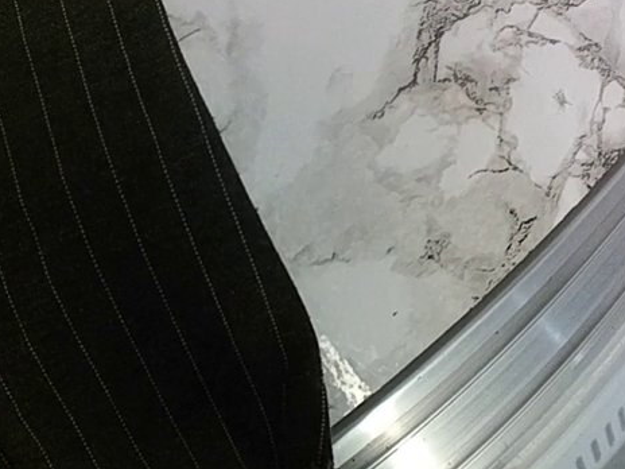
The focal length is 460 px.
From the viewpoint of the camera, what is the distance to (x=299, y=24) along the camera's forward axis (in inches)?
4.45

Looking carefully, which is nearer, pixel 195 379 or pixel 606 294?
pixel 195 379

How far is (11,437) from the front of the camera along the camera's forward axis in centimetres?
10.0

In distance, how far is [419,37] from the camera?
0.123 metres

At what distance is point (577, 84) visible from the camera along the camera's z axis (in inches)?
5.58

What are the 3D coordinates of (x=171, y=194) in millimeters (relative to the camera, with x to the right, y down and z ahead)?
(-35, -10, 109)

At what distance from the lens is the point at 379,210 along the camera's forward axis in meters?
0.123

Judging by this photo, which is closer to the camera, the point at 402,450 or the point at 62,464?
the point at 62,464

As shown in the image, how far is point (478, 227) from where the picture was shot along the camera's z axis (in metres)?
0.133

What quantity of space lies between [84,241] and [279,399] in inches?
2.67

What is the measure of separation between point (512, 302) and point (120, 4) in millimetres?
148

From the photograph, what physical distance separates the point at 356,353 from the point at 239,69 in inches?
3.27

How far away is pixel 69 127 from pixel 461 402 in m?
0.143

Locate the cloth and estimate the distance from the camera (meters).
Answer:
(80, 326), 0.105 meters

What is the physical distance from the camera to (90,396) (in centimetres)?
10.6

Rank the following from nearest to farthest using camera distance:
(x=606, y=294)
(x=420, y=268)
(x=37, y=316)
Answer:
(x=37, y=316)
(x=420, y=268)
(x=606, y=294)

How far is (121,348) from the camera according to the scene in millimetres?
109

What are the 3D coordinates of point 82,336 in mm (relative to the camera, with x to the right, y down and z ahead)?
(-60, 26, 105)
